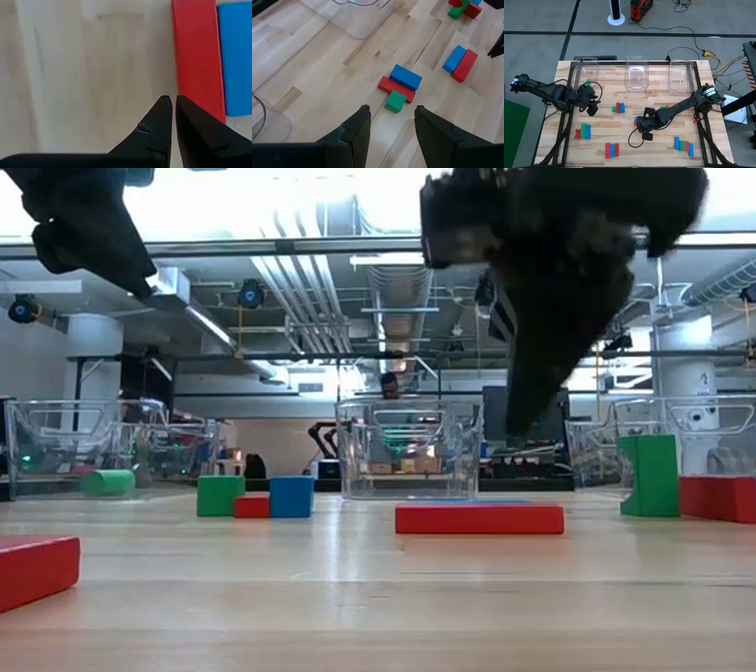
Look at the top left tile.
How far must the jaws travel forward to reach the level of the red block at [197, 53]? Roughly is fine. 4 centimetres.
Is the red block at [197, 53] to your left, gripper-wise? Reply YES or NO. NO.
